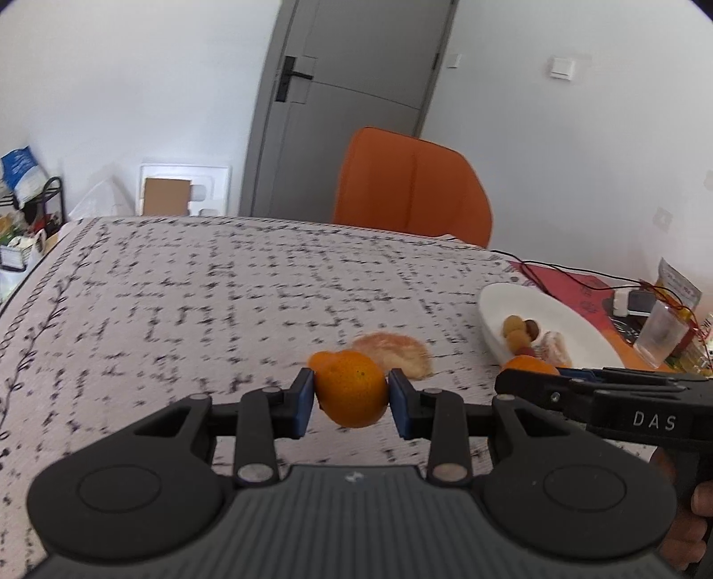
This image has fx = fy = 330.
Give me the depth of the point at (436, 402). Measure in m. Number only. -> 0.10
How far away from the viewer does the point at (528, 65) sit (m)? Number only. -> 0.92
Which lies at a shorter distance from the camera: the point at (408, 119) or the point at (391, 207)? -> point at (391, 207)
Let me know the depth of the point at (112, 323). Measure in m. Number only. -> 0.21
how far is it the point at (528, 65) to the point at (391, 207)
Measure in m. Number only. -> 0.91
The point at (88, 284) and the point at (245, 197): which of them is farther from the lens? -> point at (245, 197)
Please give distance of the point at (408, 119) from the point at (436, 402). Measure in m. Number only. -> 1.80
